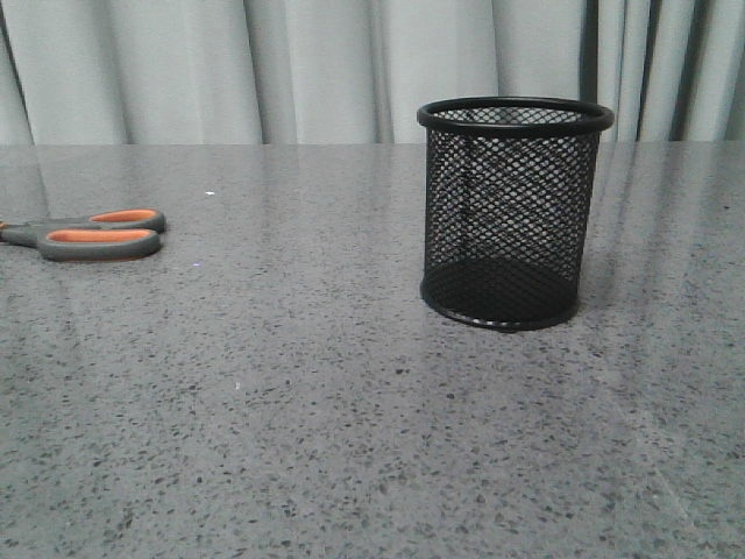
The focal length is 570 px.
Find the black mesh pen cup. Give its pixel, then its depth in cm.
(509, 205), 24.9 cm
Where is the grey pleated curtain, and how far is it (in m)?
(72, 71), 0.637 m
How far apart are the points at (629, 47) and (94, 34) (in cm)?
59.5
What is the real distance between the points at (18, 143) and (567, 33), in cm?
64.8
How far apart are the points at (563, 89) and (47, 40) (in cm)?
58.7
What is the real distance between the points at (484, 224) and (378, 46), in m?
0.503
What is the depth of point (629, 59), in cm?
65.0
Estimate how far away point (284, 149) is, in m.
0.717
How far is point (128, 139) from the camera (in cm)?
69.7
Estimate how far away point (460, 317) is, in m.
0.278
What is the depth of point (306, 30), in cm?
62.1
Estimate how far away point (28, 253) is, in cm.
37.0
